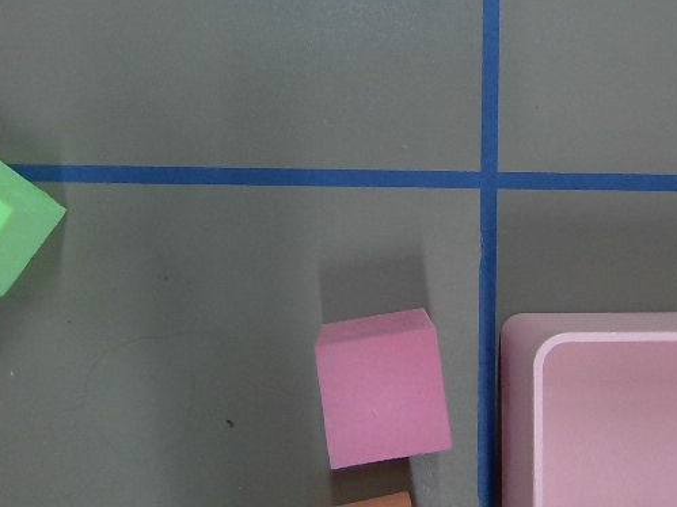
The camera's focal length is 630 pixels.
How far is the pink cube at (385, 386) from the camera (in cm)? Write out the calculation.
True span ≈ 5.7 cm
Edge pixels: (322, 396), (442, 379)
Apparent span = √((442 − 322)² + (396 − 379)²) = 121 px
Depth = focal length × true span ÷ apparent span = 630 × 5.7 ÷ 121 = 29.7 cm
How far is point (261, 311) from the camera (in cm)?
36.0
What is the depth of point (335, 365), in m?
0.291
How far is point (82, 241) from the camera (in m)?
0.358
